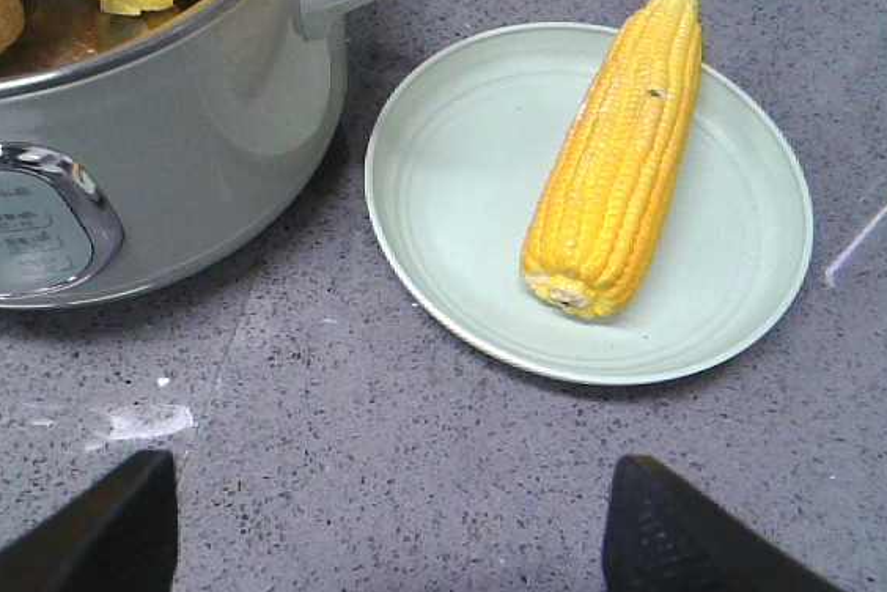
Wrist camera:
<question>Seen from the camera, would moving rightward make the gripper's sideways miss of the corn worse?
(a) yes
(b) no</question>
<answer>(b)</answer>
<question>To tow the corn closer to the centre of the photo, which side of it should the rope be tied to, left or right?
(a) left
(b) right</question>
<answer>(a)</answer>
